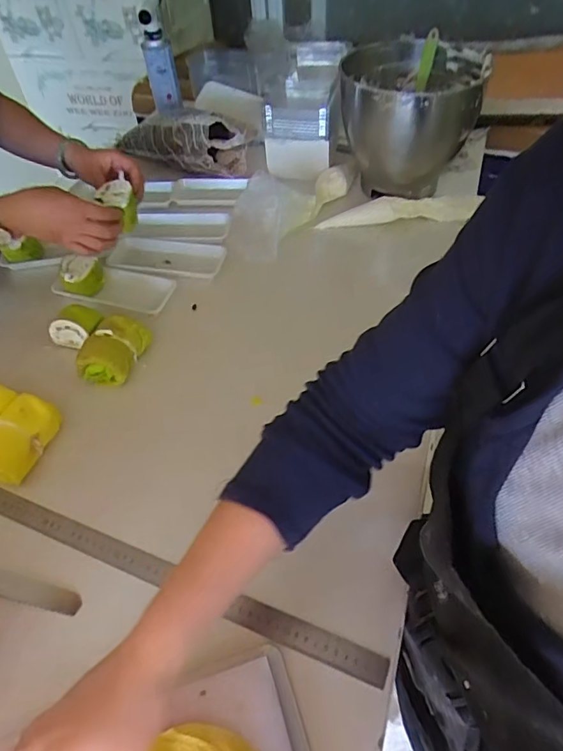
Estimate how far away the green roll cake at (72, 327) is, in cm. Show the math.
Edges: (88, 306), (58, 346)
Physical size ≈ 7.2 cm
Size in pixels = sqrt((88 - 58)^2 + (346 - 306)^2) = 50 px
Focal length ≈ 490 px
Distance from the camera = focal length * physical size / size in pixels = 490 * 7.2 / 50 = 70.6 cm
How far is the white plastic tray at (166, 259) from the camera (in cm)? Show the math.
Edges: (109, 254), (222, 265)
Physical size ≈ 18.9 cm
Size in pixels = sqrt((222 - 109)^2 + (265 - 254)^2) = 114 px
Distance from the camera = focal length * physical size / size in pixels = 490 * 18.9 / 114 = 81.2 cm
